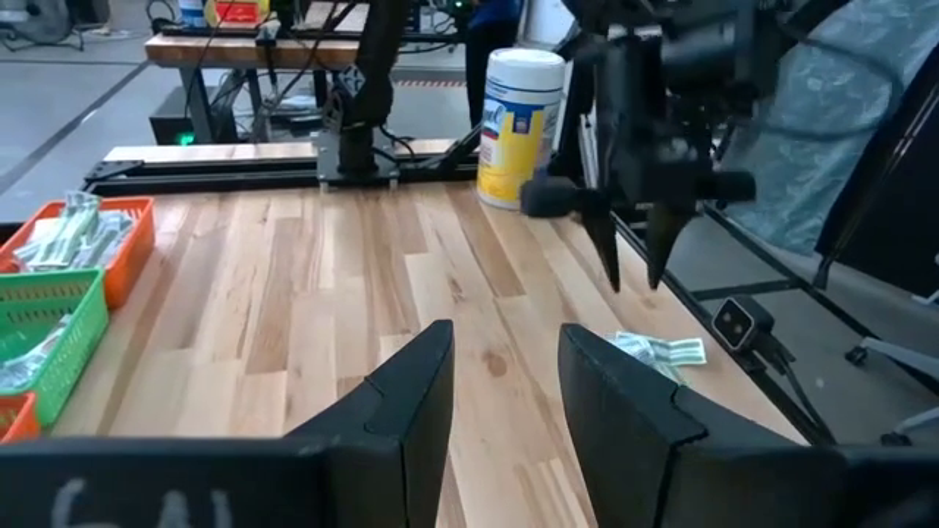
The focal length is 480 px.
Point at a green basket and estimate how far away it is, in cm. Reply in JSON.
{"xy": [40, 295], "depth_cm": 44.6}
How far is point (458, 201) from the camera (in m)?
0.734
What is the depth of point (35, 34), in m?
4.100
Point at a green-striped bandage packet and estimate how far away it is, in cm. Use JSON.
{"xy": [663, 354], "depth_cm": 49.5}
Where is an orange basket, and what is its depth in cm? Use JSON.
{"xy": [122, 272], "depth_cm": 48.7}
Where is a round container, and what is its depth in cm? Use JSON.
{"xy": [525, 71], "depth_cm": 60.5}
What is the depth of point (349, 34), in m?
1.604
